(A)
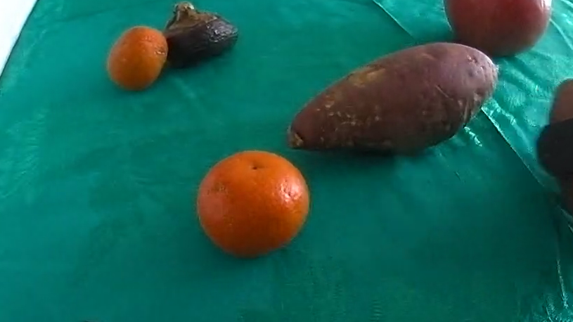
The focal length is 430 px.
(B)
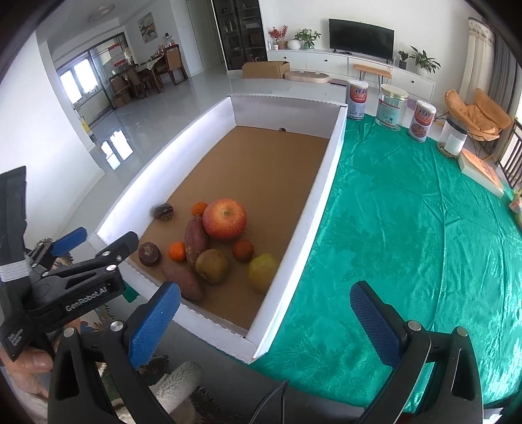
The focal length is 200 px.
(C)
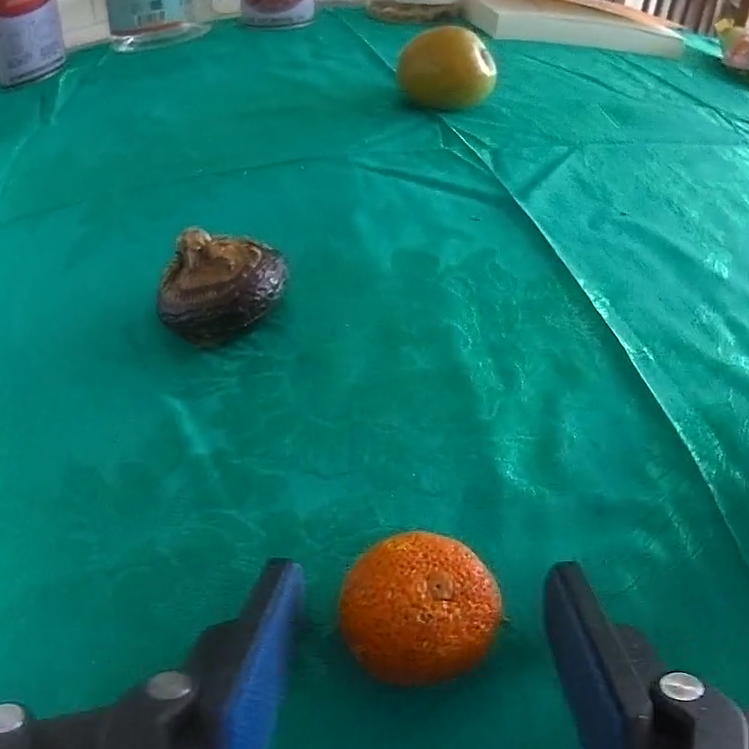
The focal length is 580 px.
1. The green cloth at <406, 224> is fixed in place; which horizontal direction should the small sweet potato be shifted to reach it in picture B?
Right
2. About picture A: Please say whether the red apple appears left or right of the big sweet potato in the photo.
Right
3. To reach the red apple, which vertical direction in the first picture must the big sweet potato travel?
Up
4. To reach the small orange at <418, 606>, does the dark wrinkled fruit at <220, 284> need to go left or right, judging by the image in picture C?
Right
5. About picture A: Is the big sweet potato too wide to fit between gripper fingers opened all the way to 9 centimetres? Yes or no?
No
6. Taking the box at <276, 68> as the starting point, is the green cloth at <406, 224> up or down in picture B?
Down
